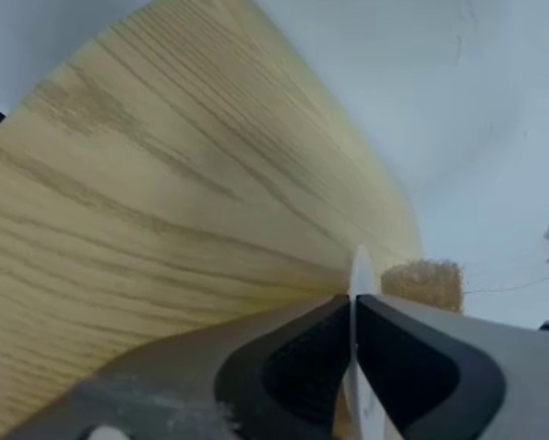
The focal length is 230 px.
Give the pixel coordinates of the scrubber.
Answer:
(426,283)

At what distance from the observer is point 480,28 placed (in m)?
0.162

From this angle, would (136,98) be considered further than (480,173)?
No

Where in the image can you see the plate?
[364, 274]

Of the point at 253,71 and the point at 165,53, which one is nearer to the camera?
the point at 165,53

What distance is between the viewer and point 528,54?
0.519 ft

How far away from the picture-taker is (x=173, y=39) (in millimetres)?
131

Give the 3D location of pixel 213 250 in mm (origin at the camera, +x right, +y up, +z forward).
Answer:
(-32, -16, 128)

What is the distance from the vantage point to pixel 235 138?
15.8cm

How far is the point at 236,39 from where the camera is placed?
179mm

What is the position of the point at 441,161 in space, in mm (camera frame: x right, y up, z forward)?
(370, 123, 419)

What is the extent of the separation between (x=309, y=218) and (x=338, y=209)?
55mm

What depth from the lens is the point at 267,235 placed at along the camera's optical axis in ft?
0.522

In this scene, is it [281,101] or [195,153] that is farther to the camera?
[281,101]

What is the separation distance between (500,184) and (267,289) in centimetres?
72.6

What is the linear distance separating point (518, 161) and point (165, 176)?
716 millimetres

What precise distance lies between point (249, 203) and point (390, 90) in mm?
302

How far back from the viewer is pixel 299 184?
0.200 metres

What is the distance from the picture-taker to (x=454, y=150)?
38.3 centimetres
